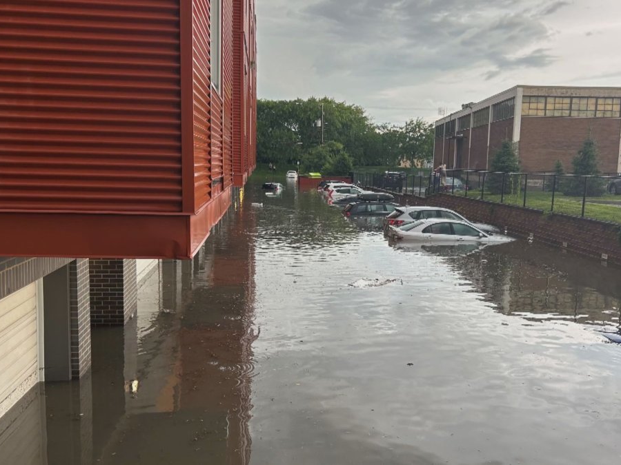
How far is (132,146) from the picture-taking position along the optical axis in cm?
451

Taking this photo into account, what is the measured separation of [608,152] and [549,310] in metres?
44.5

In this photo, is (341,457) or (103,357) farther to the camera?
(103,357)

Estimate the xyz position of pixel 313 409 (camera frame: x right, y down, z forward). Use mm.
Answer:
(40, 2213, 7120)

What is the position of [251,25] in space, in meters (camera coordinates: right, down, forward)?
(-2.39, -8.44, 23.29)

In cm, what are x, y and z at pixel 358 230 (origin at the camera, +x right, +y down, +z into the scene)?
(214, -9, 2530)

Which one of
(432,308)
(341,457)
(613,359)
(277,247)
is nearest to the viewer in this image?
(341,457)

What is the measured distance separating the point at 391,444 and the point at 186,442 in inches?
88.7

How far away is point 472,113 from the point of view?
6513 cm

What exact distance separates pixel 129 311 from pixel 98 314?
24.5 inches

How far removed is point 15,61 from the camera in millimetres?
4346

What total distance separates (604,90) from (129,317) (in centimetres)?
5061

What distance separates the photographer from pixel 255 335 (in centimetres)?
1024

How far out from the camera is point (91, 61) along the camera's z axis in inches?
174

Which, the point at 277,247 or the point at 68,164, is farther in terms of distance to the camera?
the point at 277,247

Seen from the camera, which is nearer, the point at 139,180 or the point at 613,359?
the point at 139,180

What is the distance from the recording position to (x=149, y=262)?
579 inches

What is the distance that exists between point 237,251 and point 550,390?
13387 millimetres

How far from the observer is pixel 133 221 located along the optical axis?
4.52 meters

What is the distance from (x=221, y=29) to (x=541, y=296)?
31.9 feet

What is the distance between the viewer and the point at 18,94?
4.36 metres

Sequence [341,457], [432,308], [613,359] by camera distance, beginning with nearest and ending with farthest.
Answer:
[341,457], [613,359], [432,308]

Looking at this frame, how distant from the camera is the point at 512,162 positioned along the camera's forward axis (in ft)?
132
